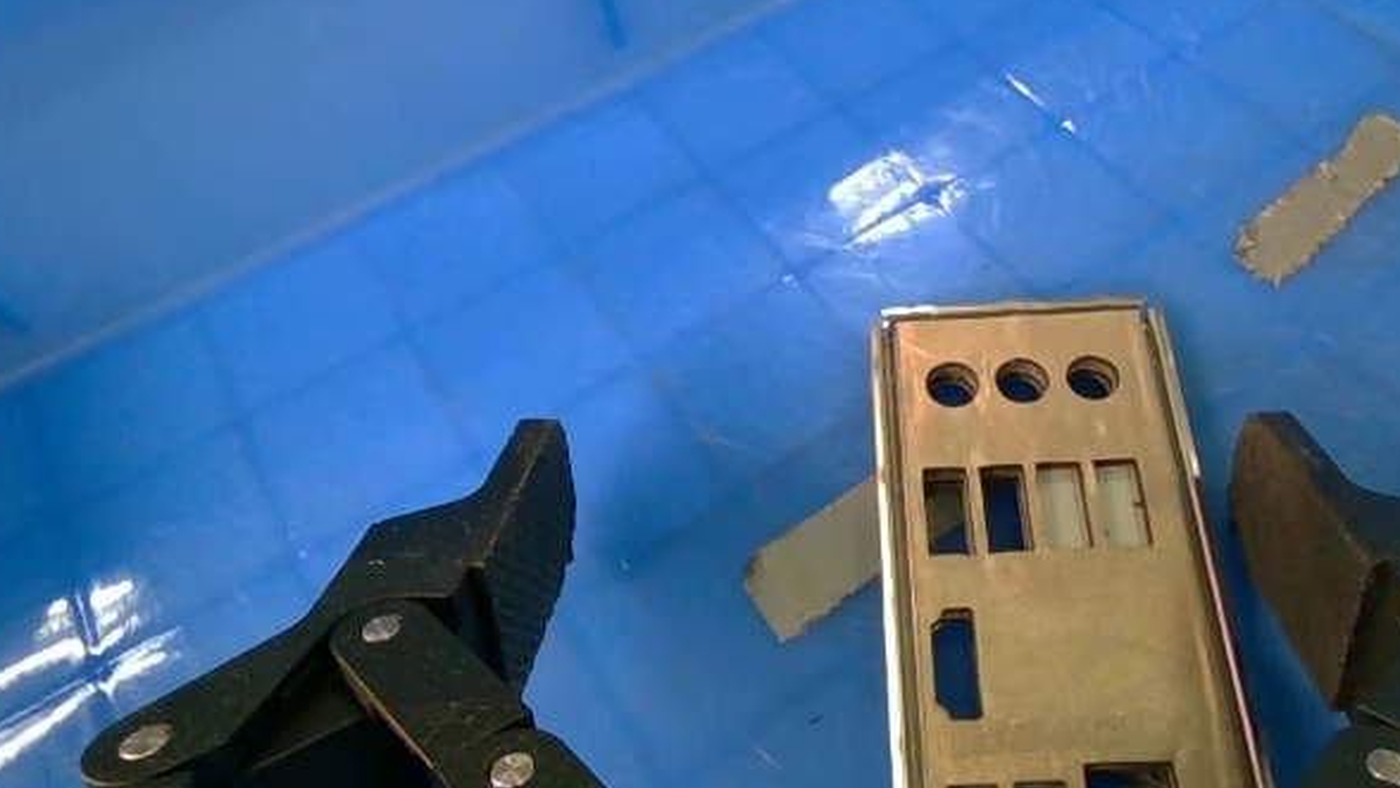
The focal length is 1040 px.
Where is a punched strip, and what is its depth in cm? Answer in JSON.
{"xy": [1053, 608], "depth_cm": 15.5}
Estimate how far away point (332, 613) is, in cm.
10.9
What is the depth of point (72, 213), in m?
0.187
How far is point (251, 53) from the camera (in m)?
0.185
